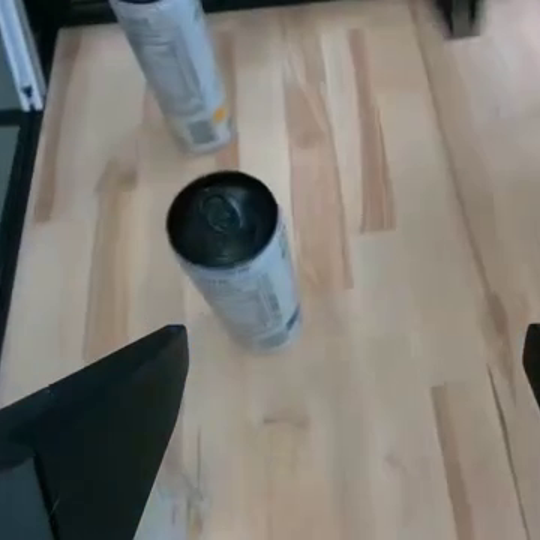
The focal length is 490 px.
<question>Need to know: does aligning with the lid at (222, 215) require a leftward move of the jaws? Return JSON.</question>
<answer>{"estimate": true}</answer>
<question>Camera distance of the can at (171, 74)? [inches] Return JSON.</question>
<answer>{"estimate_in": 13.9}</answer>
<question>What is the vertical displacement of the can at (171, 74) from the gripper axis in the gripper's frame? [inches] Return JSON. Positive means down.</question>
<answer>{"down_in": -2.5}</answer>
<question>Is the lid at (222, 215) beyond where the jaws end up after a 3.7 inches advance along their pointing direction? Return JSON.</question>
<answer>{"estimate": true}</answer>
<question>By how much, and which way, is the can at (171, 74) off to the side of the gripper? [inches] Return JSON. Positive means right.</question>
<answer>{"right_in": -4.7}</answer>
